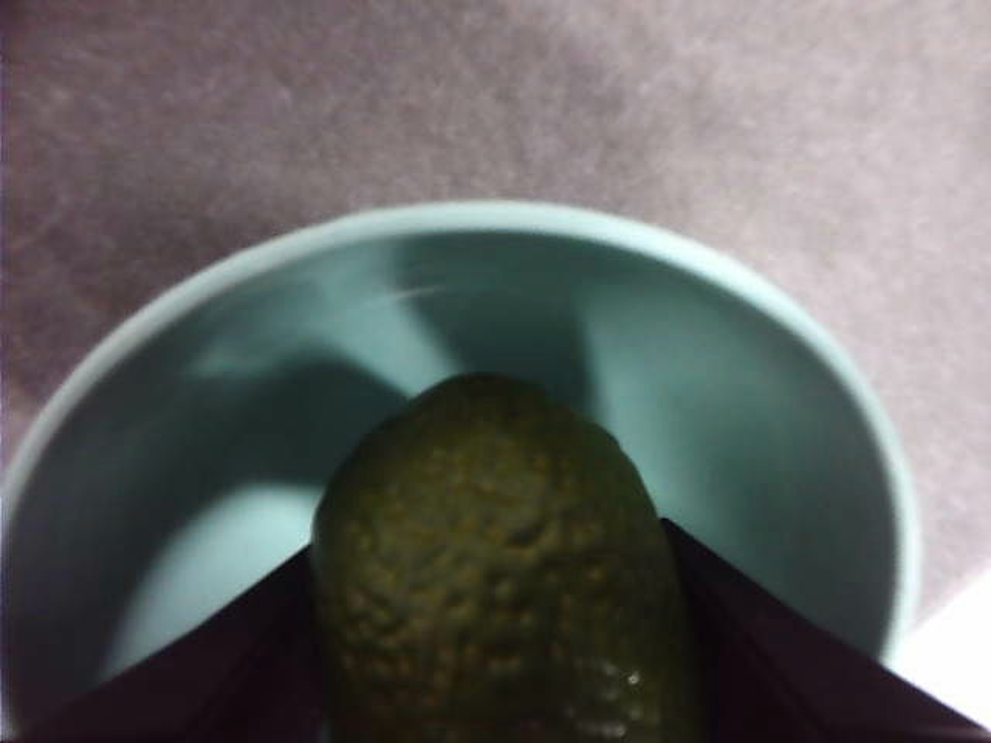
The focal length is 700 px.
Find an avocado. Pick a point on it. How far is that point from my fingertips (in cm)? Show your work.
Where the fingertips would meet: pixel (512, 540), depth ≈ 12.3 cm
Avocado: pixel (497, 592), depth ≈ 8.1 cm
Ahead = object depth − fingertip depth = 8.1 − 12.3 = -4.2 cm
Right of the fingertips ≈ -0.2 cm
Down from the fingertips ≈ -0.4 cm
Total distance = √(ahead² + right² + down²) = √((-4.2)² + (-0.2)² + (-0.4)²) = 4.2 cm
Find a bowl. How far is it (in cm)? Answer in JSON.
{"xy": [166, 479], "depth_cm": 12.8}
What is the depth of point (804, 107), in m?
0.131
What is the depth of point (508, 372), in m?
0.137
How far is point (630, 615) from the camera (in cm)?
8.4
